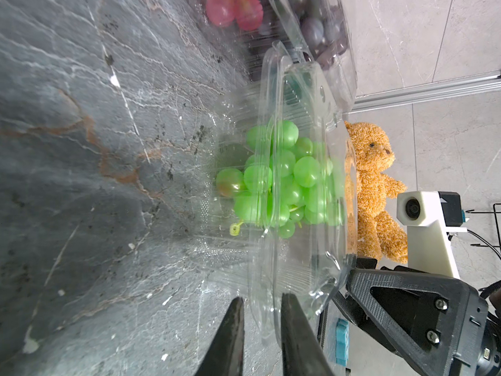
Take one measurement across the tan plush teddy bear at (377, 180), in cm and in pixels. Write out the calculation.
True size: about 27.2 cm
Edge pixels: (372, 124), (385, 255)
Apparent size = sqrt((385 - 372)^2 + (255 - 124)^2) = 132 px
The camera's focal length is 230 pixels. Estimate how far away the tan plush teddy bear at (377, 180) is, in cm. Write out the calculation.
Depth = focal length * true size / apparent size = 230 * 27.2 / 132 = 47.4 cm
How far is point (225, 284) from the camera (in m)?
0.161
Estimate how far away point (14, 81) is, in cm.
7.2
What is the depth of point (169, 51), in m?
0.124
